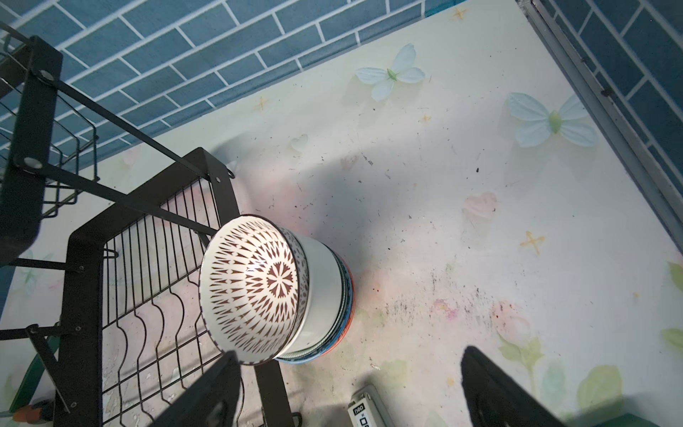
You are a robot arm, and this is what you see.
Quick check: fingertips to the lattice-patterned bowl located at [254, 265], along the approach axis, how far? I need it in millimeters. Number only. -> 143
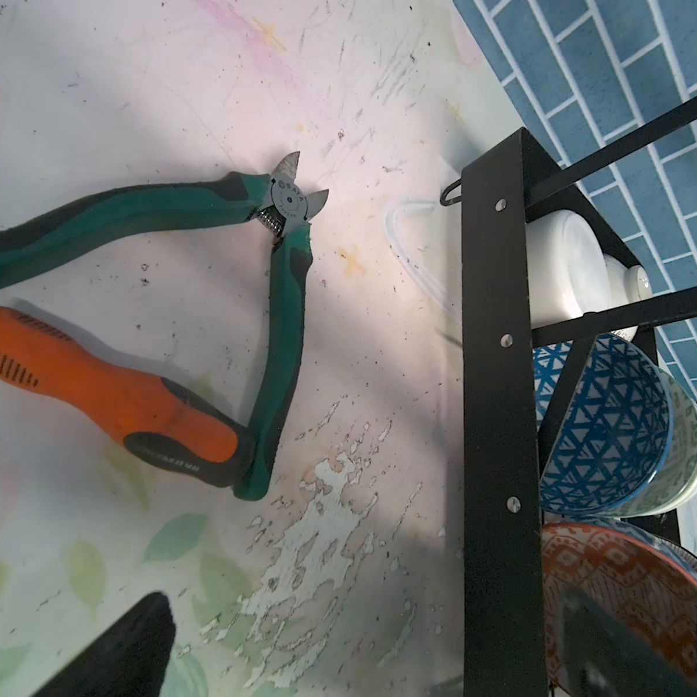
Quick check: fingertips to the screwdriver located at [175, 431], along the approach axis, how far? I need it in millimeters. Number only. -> 62
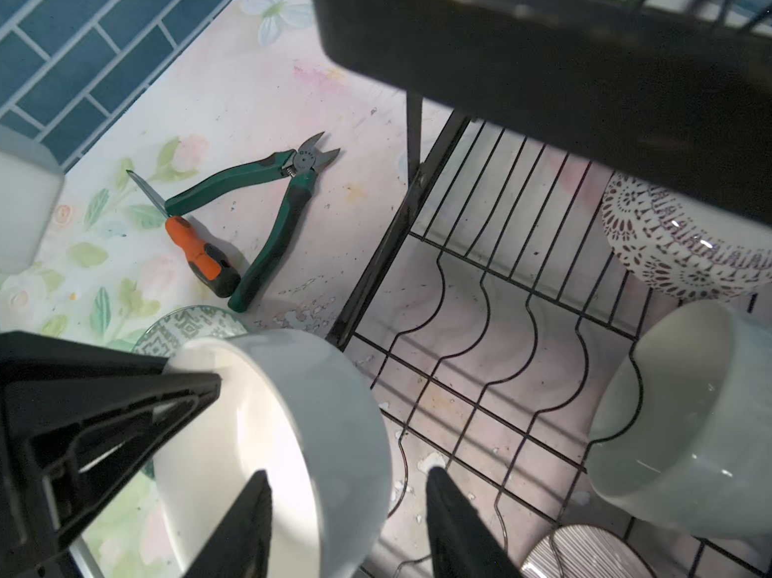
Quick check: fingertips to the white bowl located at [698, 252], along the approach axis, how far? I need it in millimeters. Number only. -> 128
